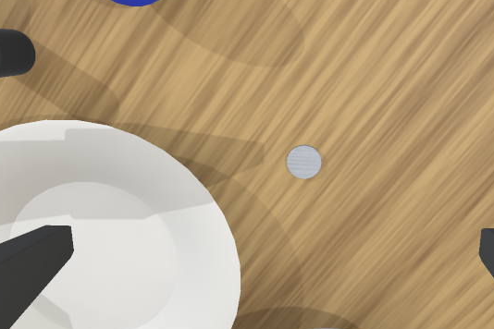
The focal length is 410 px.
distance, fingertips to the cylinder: 0.160 m.
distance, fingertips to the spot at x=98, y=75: 0.150 m.
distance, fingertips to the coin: 0.113 m.
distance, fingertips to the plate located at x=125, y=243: 0.151 m.
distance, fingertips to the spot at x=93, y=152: 0.137 m.
